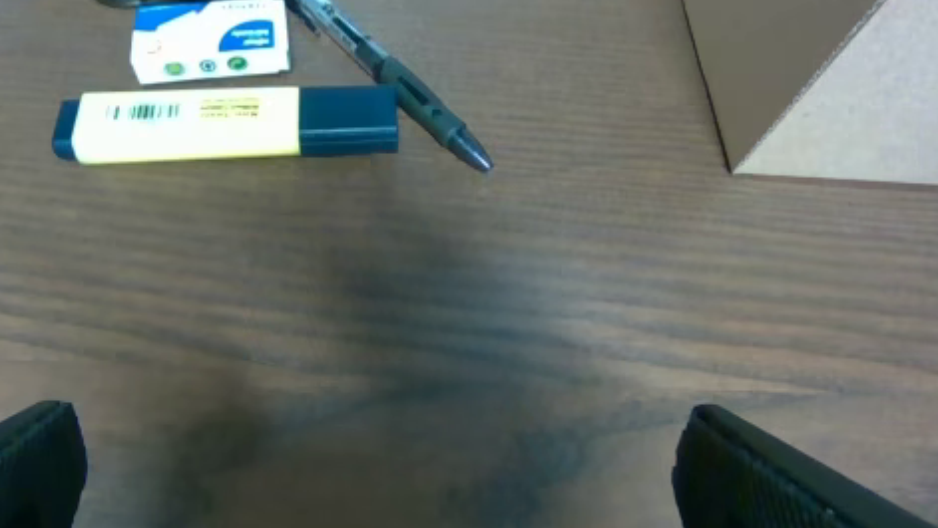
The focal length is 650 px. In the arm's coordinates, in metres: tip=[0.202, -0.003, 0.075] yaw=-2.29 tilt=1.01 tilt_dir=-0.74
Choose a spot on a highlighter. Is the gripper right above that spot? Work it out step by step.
Highlighter: pixel (168, 126)
Going straight down, the gripper lands at: (360, 515)
Gap right in the picture: about -0.066 m
Gap up in the picture: about 0.115 m
Picture right, in the arm's axes = (cos(yaw), sin(yaw)) = (cos(-2.29), sin(-2.29)) = (-0.659, -0.752)
Picture up, in the arm's axes = (-sin(yaw), cos(yaw)) = (0.752, -0.659)
Move = gap right * picture right + gap up * picture up = -0.066 * (-0.659, -0.752) + 0.115 * (0.752, -0.659) = (0.130, -0.026) m
Goal = tip + move = (0.202, -0.003) + (0.130, -0.026) = (0.332, -0.029) m
Length of the move = sqrt(0.130^2 + (-0.026)^2) = 0.133 m
Lined up (within 0.02 m)? 0.133 >= 0.02, so no
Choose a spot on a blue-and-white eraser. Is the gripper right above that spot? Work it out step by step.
Blue-and-white eraser: pixel (200, 40)
Going straight down, the gripper lands at: (360, 515)
Gap right in the picture: about -0.061 m
Gap up in the picture: about 0.153 m
Picture right, in the arm's axes = (cos(yaw), sin(yaw)) = (cos(-2.29), sin(-2.29)) = (-0.659, -0.752)
Picture up, in the arm's axes = (-sin(yaw), cos(yaw)) = (0.752, -0.659)
Move = gap right * picture right + gap up * picture up = -0.061 * (-0.659, -0.752) + 0.153 * (0.752, -0.659) = (0.155, -0.055) m
Goal = tip + move = (0.202, -0.003) + (0.155, -0.055) = (0.357, -0.058) m
Length of the move = sqrt(0.155^2 + (-0.055)^2) = 0.164 m
Lined up (within 0.02 m)? 0.164 >= 0.02, so no
